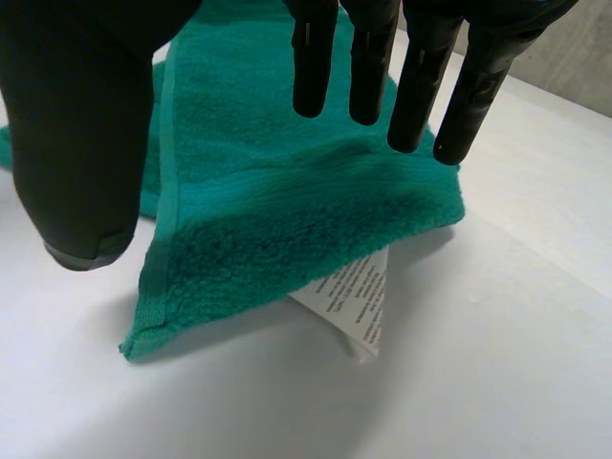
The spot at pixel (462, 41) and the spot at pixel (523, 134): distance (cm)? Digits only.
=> 42.1
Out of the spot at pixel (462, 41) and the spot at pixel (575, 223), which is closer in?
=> spot at pixel (575, 223)
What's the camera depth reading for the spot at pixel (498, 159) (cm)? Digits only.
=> 31.8
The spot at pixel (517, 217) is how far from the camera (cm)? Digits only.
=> 24.6
